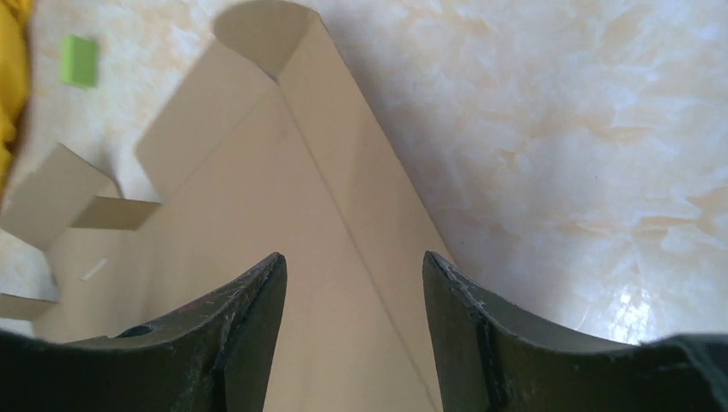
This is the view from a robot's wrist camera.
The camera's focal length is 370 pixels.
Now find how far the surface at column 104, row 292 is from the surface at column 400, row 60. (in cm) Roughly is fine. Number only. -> 40
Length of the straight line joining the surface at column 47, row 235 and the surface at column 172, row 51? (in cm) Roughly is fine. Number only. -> 30
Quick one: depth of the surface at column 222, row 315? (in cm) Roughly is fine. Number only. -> 8
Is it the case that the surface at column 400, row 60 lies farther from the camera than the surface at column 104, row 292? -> no
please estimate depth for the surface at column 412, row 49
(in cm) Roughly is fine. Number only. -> 24
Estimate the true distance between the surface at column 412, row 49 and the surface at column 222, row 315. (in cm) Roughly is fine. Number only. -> 21
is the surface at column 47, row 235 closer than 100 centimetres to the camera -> yes
